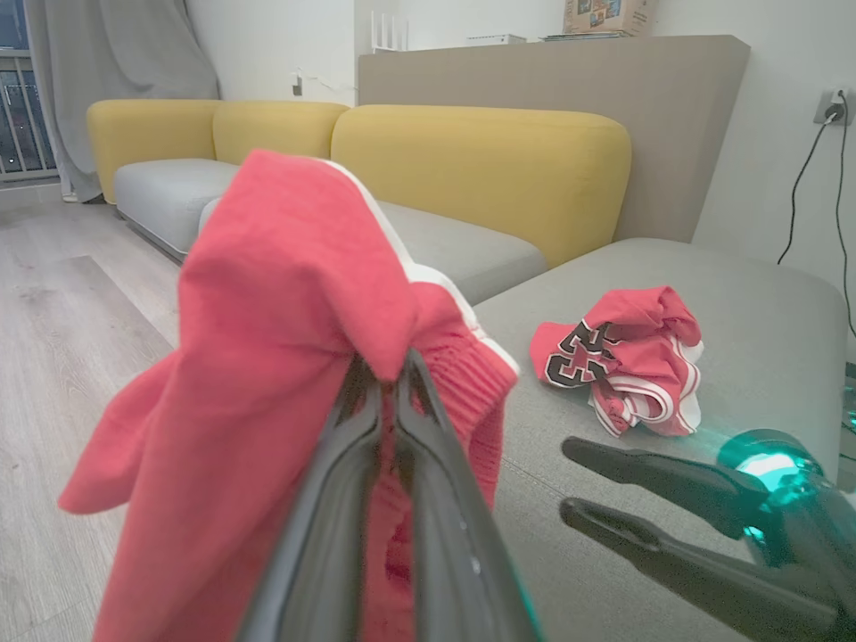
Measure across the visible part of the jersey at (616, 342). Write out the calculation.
Real size ≈ 15.7 cm
Opposite edges: (615, 435), (617, 290)
Apparent size = √((617 − 615)² + (435 − 290)²) = 145 px
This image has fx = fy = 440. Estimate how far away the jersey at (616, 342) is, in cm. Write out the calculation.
Depth = focal length × real size ÷ apparent size = 440 × 15.7 ÷ 145 = 47.6 cm
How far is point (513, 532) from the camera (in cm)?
45.4
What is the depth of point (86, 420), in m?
1.005
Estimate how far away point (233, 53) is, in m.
2.877
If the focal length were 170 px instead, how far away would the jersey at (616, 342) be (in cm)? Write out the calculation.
Depth = focal length × real size ÷ apparent size = 170 × 15.7 ÷ 145 = 18.4 cm
